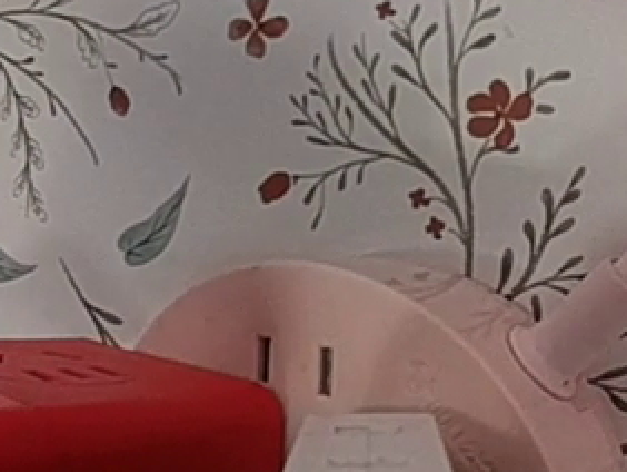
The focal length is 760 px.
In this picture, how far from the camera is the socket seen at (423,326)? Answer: ~0.106 meters.
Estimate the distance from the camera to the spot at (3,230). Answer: ~0.201 meters.
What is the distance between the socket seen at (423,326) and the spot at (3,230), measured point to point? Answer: ~0.140 meters.
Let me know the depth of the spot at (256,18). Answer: ~0.163 meters.
